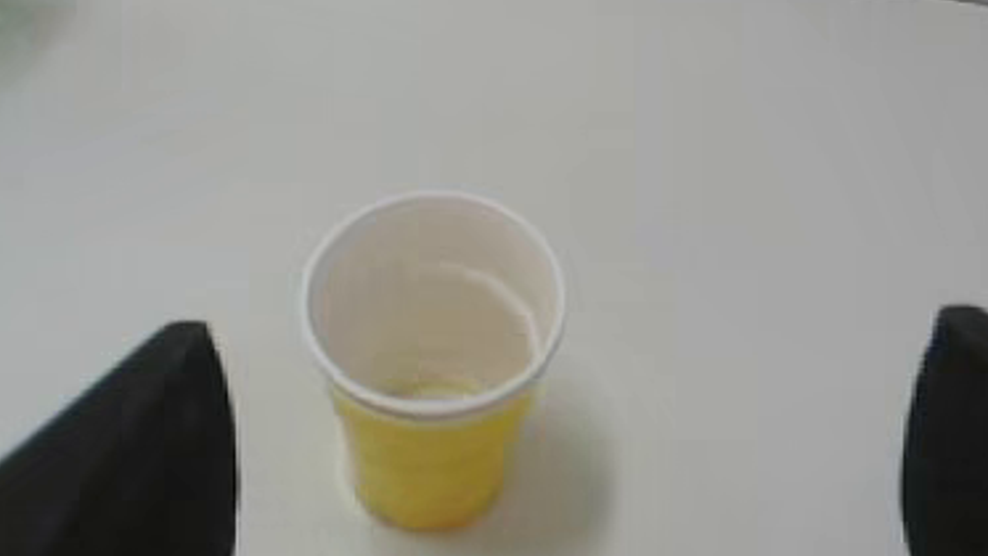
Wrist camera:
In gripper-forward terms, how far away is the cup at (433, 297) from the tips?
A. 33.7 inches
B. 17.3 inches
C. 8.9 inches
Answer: C. 8.9 inches
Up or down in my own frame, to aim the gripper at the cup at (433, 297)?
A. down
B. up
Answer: A. down
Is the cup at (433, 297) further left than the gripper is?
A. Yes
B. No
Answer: A. Yes
